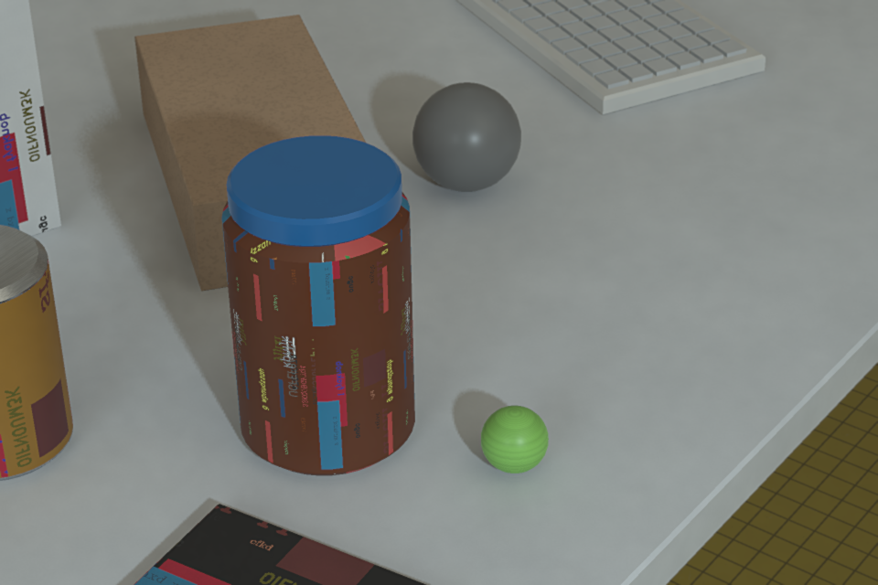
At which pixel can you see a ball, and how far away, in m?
(466,137), 1.127 m

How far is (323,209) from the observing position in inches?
34.08

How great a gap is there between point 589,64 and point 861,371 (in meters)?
0.330

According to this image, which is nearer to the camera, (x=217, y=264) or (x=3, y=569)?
(x=3, y=569)

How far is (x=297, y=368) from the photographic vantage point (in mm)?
900

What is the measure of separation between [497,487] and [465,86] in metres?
0.306

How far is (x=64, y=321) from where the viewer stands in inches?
41.69

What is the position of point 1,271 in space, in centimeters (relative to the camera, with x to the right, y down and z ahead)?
(-20.8, -1.0, 90.0)

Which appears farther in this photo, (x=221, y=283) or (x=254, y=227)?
(x=221, y=283)

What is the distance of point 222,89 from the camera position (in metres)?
1.164

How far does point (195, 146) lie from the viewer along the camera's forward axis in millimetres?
1104

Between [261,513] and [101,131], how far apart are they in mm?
410

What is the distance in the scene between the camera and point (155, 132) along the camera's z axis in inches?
47.22

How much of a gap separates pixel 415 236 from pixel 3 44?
26.2 centimetres

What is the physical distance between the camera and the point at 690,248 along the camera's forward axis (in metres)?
1.114

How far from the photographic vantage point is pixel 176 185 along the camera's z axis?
1.122 m

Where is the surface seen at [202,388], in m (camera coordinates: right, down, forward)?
(-0.125, 0.051, 1.005)

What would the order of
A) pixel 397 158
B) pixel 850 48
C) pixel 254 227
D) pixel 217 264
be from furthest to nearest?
1. pixel 850 48
2. pixel 397 158
3. pixel 217 264
4. pixel 254 227
